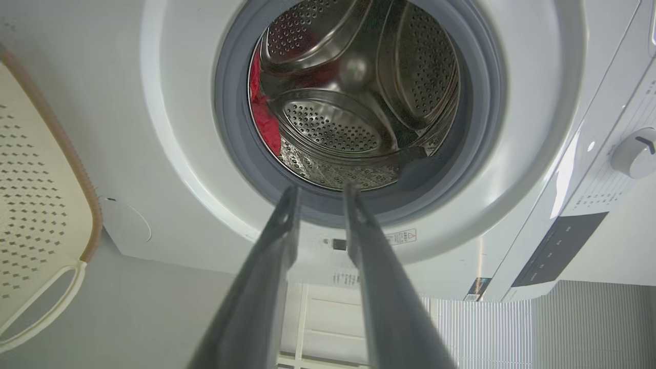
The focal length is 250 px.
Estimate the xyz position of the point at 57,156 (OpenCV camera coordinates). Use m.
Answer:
(-0.330, -0.027, 0.297)

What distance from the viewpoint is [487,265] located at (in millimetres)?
389

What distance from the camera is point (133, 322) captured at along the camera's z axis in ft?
1.91

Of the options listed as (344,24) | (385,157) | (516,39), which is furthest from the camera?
(385,157)

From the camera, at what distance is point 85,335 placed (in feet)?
1.53

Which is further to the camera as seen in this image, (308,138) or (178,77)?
(308,138)

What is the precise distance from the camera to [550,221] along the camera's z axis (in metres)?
0.34

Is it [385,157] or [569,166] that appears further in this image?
[385,157]

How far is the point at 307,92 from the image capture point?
68.2 centimetres

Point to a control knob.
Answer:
(636, 151)

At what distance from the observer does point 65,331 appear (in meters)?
0.43

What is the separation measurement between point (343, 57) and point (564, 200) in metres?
0.52

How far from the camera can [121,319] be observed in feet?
1.81

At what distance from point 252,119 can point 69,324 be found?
19.93 inches

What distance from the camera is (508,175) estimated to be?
0.32m

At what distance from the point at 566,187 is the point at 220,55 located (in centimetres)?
44.9

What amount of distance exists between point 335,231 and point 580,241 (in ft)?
1.21

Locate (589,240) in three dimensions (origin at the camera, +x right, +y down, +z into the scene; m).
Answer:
(0.393, 0.094, 0.363)
